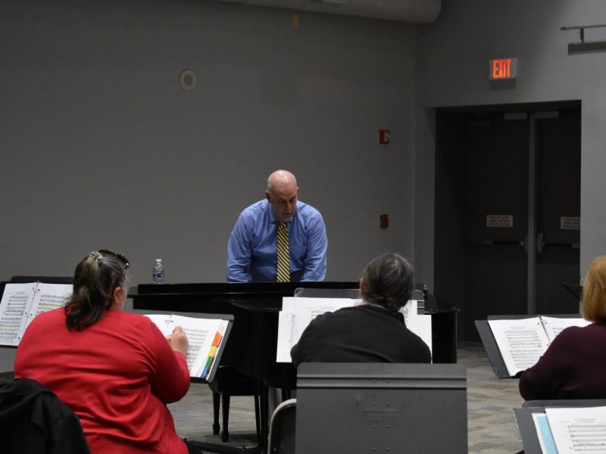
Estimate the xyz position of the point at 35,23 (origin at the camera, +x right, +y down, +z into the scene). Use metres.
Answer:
(-1.93, -1.46, 12.57)

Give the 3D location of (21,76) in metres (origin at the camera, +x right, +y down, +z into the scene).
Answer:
(-2.02, -1.08, 12.53)

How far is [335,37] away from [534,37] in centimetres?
175

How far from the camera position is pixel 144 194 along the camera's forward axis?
13576 mm

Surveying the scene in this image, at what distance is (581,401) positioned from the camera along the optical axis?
537 centimetres

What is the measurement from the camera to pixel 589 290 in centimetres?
588

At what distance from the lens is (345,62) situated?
1553 centimetres

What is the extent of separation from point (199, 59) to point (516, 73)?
2884 millimetres

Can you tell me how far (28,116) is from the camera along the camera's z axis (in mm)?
12613

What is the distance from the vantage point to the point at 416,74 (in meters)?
16.5

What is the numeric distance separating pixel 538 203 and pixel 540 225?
0.21 m

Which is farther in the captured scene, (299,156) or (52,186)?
(299,156)

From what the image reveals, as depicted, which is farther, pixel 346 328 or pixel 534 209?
pixel 534 209

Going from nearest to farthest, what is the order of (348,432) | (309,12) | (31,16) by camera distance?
1. (348,432)
2. (31,16)
3. (309,12)

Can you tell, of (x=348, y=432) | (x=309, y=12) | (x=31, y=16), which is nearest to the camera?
(x=348, y=432)

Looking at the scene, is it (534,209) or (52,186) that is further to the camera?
(534,209)

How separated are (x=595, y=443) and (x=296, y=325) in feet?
7.36

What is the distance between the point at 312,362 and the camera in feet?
17.9

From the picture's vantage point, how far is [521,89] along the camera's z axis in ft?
49.5

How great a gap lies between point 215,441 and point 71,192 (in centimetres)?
327

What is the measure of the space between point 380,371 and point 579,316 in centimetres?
216

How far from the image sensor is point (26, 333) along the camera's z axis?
5.72 metres

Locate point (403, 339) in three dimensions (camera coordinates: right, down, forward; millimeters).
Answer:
(326, 365, 5677)
